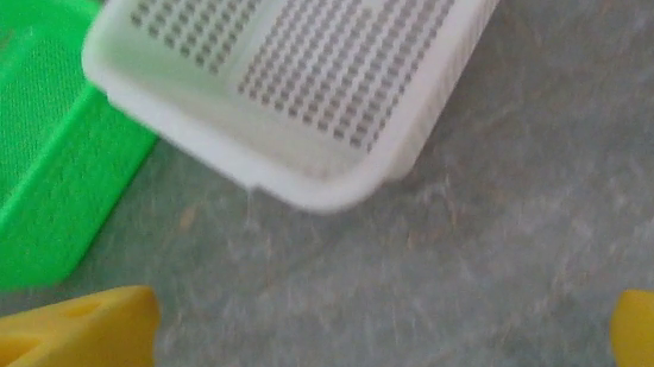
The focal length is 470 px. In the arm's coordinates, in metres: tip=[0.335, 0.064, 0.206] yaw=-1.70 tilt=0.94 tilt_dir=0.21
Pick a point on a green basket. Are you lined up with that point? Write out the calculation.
Green basket: pixel (73, 152)
Where the gripper would land if it went straight down: (528, 327)
Gap right in the picture: about -0.295 m
Gap up in the picture: about 0.117 m
Picture right, in the arm's axes = (cos(yaw), sin(yaw)) = (cos(-1.70), sin(-1.70)) = (-0.129, -0.992)
Picture up, in the arm's axes = (-sin(yaw), cos(yaw)) = (0.992, -0.129)
Move = gap right * picture right + gap up * picture up = -0.295 * (-0.129, -0.992) + 0.117 * (0.992, -0.129) = (0.154, 0.278) m
Target = tip + move = (0.335, 0.064) + (0.154, 0.278) = (0.489, 0.342) m
Distance to move = sqrt(0.154^2 + 0.278^2) = 0.318 m
Lined up (within 0.02 m)? 0.318 >= 0.02, so no
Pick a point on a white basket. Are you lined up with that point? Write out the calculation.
White basket: pixel (291, 26)
Where the gripper would land if it went straight down: (528, 327)
Gap right in the picture: about -0.165 m
Gap up in the picture: about 0.238 m
Picture right, in the arm's axes = (cos(yaw), sin(yaw)) = (cos(-1.70), sin(-1.70)) = (-0.129, -0.992)
Picture up, in the arm's axes = (-sin(yaw), cos(yaw)) = (0.992, -0.129)
Move = gap right * picture right + gap up * picture up = -0.165 * (-0.129, -0.992) + 0.238 * (0.992, -0.129) = (0.257, 0.133) m
Target = tip + move = (0.335, 0.064) + (0.257, 0.133) = (0.592, 0.197) m
Distance to move = sqrt(0.257^2 + 0.133^2) = 0.289 m
Lined up (within 0.02 m)? 0.289 >= 0.02, so no
